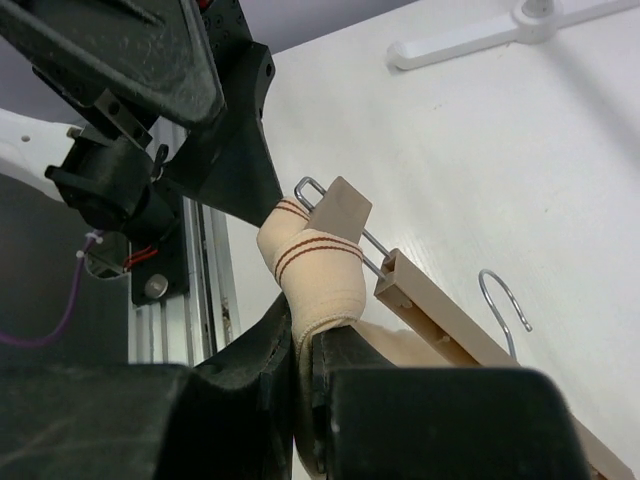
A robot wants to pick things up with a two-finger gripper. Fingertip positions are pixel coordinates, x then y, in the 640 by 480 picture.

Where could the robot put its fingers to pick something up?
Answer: [[68, 287], [90, 295]]

